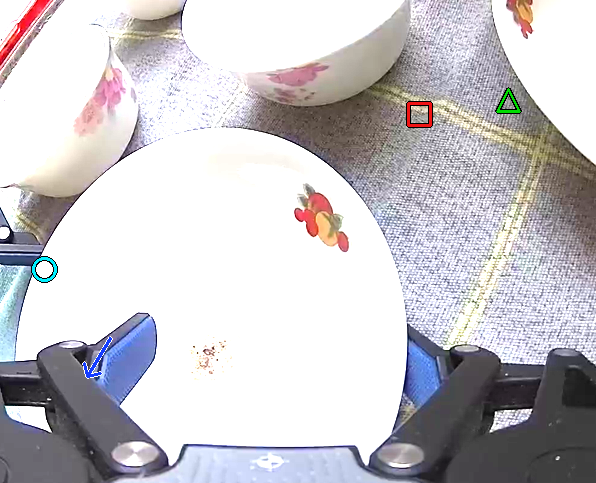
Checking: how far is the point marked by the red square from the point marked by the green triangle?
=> ~41 millimetres
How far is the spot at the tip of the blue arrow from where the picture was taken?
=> ~79 millimetres
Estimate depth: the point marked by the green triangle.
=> ~176 millimetres
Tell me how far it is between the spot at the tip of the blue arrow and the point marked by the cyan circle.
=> ~148 millimetres
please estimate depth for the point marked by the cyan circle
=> ~200 millimetres
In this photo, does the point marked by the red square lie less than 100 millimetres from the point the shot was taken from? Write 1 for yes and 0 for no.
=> 0
